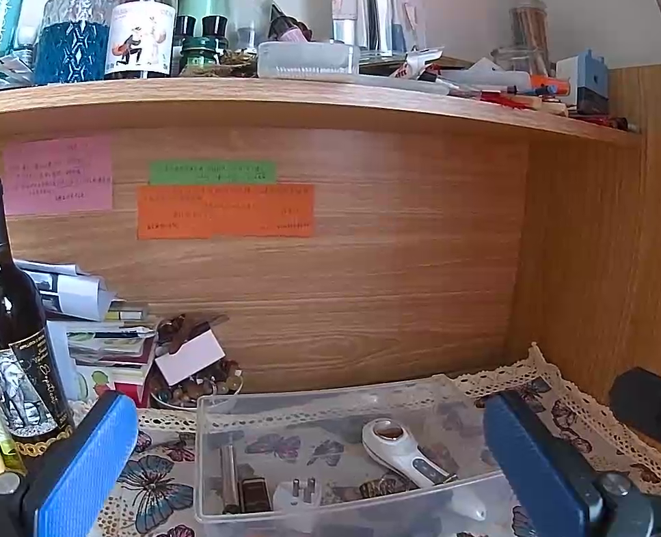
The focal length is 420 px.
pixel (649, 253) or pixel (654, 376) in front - Pixel (654, 376)
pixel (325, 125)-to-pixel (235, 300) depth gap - 0.07 metres
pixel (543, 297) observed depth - 0.53 metres
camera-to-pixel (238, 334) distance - 0.50 metres
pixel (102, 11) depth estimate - 0.23 metres
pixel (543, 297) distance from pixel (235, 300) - 0.41 metres
